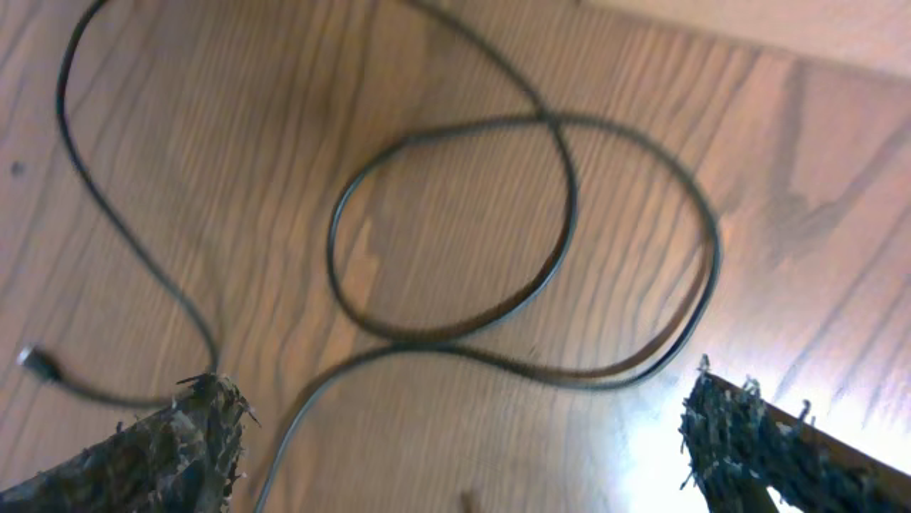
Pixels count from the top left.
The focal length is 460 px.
Left or right of the claw is the black plug?

Left!

Along the gripper's pointing direction, how far is the fingertip plane from the black plug?

Estimated 18.5 cm.

